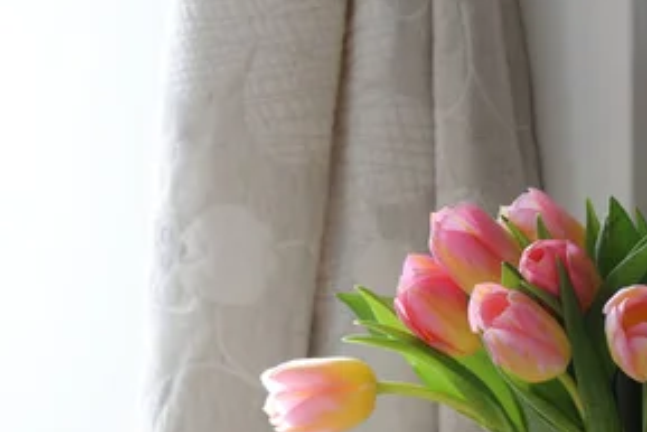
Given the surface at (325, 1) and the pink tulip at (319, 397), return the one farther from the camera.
The surface at (325, 1), I'd say.

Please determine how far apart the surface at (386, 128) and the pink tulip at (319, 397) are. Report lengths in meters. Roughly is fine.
About 0.34 meters.

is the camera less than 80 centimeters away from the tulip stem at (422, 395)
no

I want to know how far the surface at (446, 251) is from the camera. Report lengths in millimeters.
Estimated at 1673 millimeters.

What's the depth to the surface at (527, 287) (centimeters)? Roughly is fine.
It's about 165 centimeters away.

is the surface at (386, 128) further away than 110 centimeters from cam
yes

